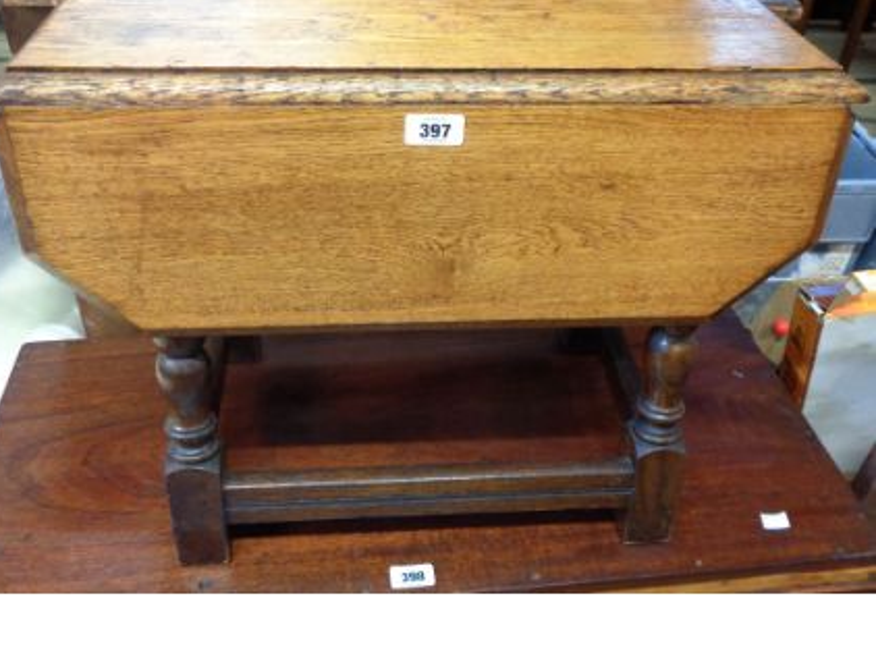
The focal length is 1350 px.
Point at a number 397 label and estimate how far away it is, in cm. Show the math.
Pixel: (434, 129)
Edges: (405, 129), (463, 129)
Apparent size = 463 - 405 = 58 px
True size ≈ 4.0 cm
Depth = focal length · true size / apparent size = 1350 · 4.0 / 58 = 93.1 cm
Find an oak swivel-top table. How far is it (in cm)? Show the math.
Pixel: (416, 192)
Edges: (11, 198), (833, 185)
Apparent size = √((833 - 11)² + (198 - 185)²) = 822 px
True size ≈ 59.6 cm
Depth = focal length · true size / apparent size = 1350 · 59.6 / 822 = 97.9 cm
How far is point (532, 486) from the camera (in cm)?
112.2
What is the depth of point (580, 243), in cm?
99.1
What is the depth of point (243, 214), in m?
0.965
